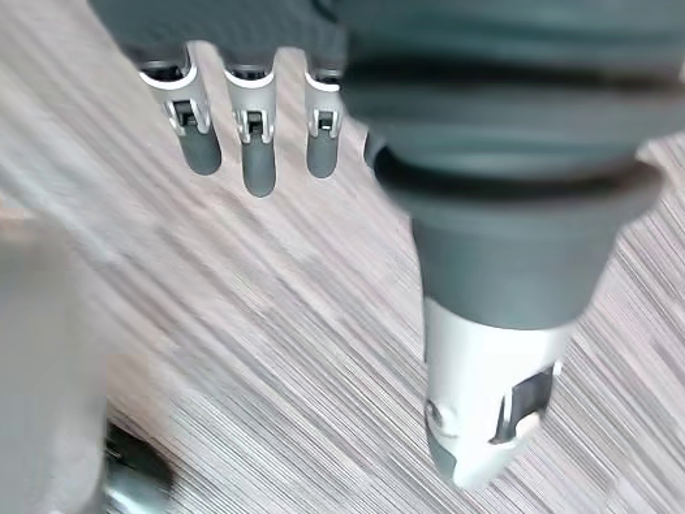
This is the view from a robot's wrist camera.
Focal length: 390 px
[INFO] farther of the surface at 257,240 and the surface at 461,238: The surface at 257,240
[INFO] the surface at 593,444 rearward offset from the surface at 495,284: 68.9 centimetres
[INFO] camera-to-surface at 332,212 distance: 60.0 centimetres
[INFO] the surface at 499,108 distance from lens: 5.5 centimetres
